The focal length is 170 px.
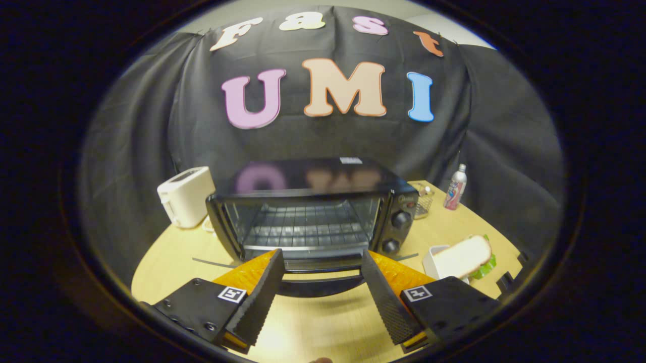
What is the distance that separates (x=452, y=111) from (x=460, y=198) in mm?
596

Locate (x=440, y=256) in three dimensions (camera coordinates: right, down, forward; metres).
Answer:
(0.233, 0.161, 0.250)

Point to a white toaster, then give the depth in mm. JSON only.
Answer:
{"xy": [185, 196], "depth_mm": 345}

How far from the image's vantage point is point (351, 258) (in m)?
0.286

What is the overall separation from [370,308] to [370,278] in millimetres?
186

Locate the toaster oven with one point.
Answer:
(313, 212)

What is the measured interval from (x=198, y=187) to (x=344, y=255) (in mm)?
486

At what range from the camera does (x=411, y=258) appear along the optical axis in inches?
12.03

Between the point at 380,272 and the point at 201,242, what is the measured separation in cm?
45.1

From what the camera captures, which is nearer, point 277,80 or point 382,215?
point 382,215

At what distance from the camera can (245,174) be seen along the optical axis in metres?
0.292

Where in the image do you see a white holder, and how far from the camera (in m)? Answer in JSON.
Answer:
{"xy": [430, 261], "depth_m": 0.255}

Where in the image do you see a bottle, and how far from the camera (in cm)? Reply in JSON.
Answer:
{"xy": [455, 187], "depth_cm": 47.1}

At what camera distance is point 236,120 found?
57.1cm

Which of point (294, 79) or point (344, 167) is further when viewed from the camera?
point (294, 79)

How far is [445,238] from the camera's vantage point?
1.149 feet

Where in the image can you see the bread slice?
(462,257)

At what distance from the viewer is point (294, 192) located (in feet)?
0.715

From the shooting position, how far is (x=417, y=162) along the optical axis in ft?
2.486

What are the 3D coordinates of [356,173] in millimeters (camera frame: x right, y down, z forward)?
(53, -30, 296)

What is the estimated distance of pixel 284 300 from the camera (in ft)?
0.713

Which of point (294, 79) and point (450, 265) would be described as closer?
point (450, 265)
